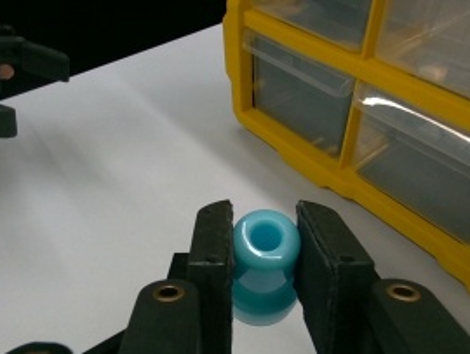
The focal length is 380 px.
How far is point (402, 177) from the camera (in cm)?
27.3
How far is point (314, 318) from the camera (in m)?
0.085
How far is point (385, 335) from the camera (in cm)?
6.3
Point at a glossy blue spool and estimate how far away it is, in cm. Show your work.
Position in the image: (265, 231)
Opposite edges: (267, 210), (267, 325)
Size in pixels = 325 - 210 = 115 px
Physical size ≈ 3.2 cm
Distance = focal length · physical size / size in pixels = 380 · 3.2 / 115 = 10.6 cm
